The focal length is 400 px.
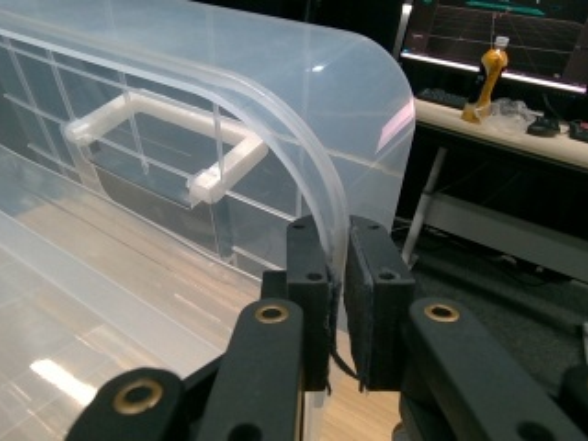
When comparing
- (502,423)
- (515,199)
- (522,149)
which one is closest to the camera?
(502,423)

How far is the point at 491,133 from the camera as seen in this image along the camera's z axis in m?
0.984

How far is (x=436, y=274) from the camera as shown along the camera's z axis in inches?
67.76

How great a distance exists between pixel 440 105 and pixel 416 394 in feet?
4.231

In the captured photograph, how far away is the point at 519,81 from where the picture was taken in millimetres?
1240

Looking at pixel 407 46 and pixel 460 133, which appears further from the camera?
pixel 407 46

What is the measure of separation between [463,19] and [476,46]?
95 mm

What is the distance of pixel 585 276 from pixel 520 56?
2.603 ft

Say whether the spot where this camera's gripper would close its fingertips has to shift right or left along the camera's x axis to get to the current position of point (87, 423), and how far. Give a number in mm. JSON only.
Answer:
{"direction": "left", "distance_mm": 37}

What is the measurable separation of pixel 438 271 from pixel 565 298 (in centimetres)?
54.5

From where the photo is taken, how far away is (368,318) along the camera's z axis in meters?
0.081

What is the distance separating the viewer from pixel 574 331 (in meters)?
1.502

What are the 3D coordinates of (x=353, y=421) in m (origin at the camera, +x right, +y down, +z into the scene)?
(0.052, 0.174, 0.344)

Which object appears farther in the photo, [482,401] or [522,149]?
[522,149]

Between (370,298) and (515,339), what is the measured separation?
5.301 feet

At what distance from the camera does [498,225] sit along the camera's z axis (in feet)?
4.795

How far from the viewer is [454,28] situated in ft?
4.175

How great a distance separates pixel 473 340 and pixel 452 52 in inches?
57.41

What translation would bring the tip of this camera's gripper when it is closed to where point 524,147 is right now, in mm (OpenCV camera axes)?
(522, -174, 797)

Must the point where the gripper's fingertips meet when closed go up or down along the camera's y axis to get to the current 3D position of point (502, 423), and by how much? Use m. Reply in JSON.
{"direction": "down", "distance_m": 0.019}

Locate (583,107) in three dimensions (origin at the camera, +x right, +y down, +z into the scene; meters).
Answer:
(0.896, -0.350, 1.212)

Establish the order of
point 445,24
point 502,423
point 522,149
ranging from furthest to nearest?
point 445,24
point 522,149
point 502,423

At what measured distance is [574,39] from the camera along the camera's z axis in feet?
3.750

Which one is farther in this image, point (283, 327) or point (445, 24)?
point (445, 24)

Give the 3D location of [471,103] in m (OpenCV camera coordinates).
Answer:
(0.486, -0.320, 1.083)

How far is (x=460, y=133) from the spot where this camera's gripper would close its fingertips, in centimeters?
92.6

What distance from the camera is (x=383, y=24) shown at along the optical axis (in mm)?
1412
